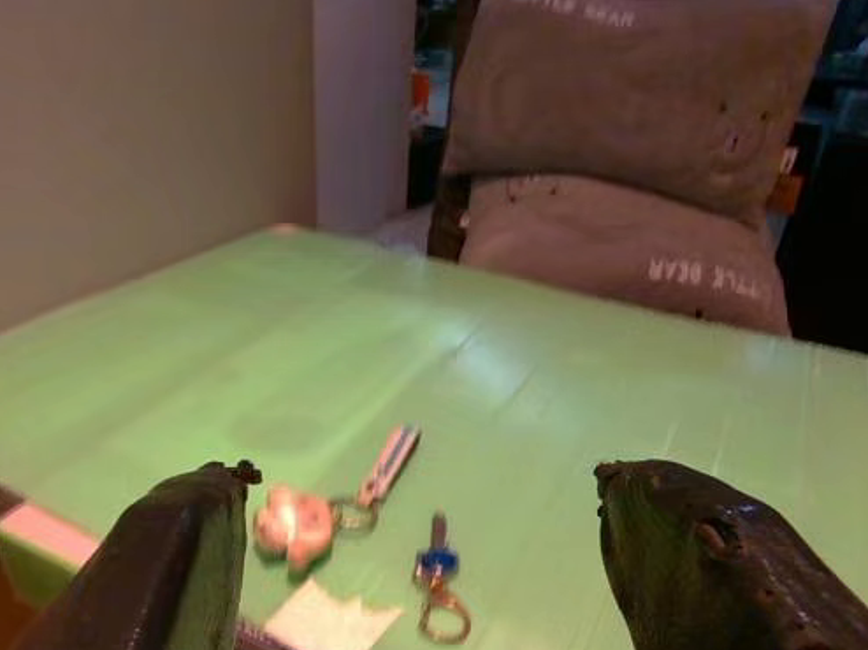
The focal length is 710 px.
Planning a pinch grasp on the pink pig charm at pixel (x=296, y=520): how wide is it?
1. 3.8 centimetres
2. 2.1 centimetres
1. 3.8 centimetres
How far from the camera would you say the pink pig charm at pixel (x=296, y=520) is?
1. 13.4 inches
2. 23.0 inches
1. 13.4 inches
